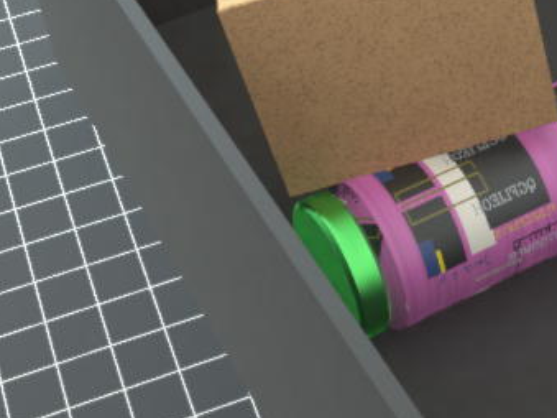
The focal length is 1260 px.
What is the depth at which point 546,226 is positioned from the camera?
54.0 cm

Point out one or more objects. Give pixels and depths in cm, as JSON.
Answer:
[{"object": "box", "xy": [385, 20], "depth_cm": 49.4}, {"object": "jar", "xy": [472, 213], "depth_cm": 52.8}]

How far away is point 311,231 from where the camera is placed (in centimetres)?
54.2

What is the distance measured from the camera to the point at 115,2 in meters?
0.481

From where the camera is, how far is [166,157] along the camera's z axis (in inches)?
20.18
